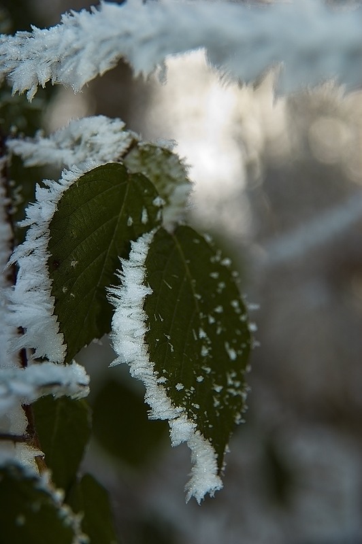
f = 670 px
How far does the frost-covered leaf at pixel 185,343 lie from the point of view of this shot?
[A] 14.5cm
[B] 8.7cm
A
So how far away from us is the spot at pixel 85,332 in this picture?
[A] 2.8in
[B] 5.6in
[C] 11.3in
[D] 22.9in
B
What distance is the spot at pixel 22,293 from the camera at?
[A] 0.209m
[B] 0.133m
B
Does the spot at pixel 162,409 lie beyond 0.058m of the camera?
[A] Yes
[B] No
A
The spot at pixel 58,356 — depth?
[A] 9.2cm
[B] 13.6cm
B
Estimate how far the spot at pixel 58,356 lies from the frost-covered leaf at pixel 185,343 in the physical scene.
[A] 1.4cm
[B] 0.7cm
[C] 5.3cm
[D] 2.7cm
D
